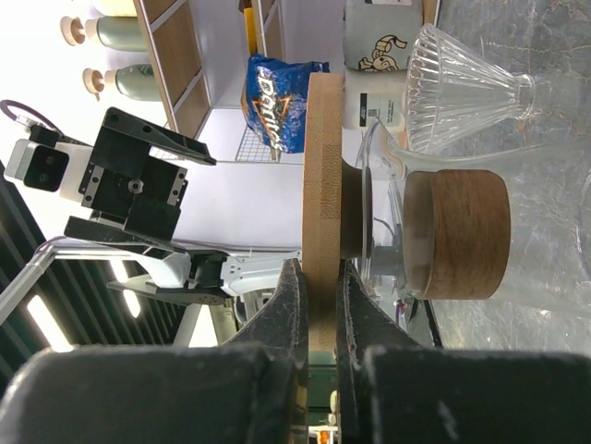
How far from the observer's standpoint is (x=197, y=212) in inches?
42.11

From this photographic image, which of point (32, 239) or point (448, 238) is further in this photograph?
point (32, 239)

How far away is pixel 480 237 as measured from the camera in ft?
0.484

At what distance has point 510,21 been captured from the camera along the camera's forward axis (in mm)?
308

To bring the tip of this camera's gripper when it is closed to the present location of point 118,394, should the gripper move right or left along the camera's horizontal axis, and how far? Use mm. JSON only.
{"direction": "left", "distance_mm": 25}

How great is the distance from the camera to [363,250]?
0.493 ft

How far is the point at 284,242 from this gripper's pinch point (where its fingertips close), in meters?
0.958

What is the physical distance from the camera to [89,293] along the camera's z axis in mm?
3283

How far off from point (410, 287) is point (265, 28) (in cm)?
54.6

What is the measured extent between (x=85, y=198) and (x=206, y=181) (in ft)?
1.916

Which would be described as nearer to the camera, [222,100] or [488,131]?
[488,131]

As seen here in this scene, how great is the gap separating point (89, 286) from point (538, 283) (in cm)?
354.4

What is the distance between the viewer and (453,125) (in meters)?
0.283

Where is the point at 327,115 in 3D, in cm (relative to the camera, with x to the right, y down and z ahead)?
(1.0, -3.3, 12.4)

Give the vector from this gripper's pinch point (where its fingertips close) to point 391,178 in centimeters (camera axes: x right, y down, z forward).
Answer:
(3.0, -3.6, 1.6)

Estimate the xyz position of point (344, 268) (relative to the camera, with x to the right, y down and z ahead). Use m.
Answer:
(0.016, 0.015, 0.129)

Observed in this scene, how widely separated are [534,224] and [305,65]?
0.400 meters

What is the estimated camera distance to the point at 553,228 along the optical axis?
9.58 inches

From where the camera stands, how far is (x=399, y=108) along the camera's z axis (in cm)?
63.7

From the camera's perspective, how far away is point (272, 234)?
1.095m

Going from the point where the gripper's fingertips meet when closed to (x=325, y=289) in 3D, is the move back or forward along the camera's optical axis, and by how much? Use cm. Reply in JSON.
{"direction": "back", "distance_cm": 3.3}

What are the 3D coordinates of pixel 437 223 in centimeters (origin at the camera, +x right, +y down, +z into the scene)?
(5.5, 0.1, 15.0)

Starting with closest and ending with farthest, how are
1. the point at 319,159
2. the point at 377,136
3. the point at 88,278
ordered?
the point at 319,159 → the point at 377,136 → the point at 88,278

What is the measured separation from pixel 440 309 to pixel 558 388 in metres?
0.506

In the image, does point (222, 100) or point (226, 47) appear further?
point (222, 100)

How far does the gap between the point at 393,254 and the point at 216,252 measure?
0.643m

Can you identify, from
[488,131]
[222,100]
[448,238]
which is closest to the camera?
[448,238]
